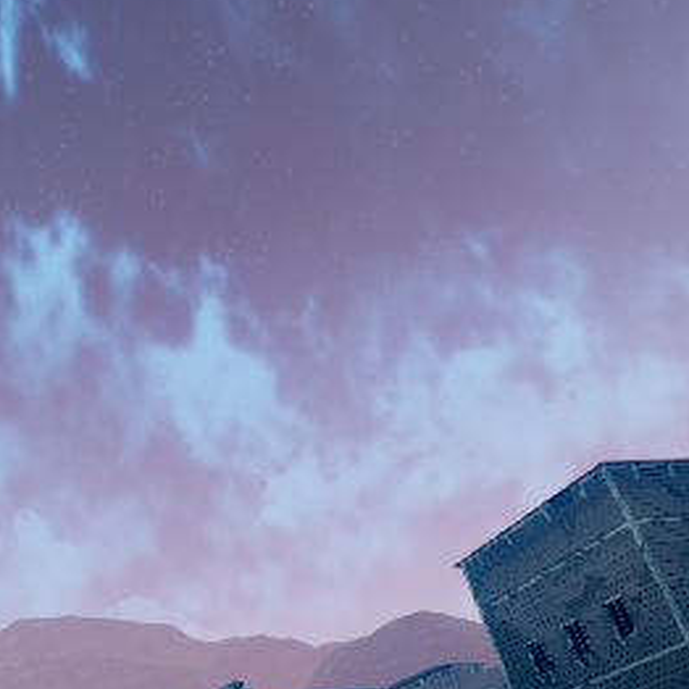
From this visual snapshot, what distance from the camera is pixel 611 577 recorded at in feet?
94.8

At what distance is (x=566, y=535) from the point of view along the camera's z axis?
100 feet

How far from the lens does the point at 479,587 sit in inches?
1328

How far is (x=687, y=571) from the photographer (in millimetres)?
28300

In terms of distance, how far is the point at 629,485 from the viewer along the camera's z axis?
97.3 ft

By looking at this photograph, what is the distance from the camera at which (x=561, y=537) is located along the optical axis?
3072cm
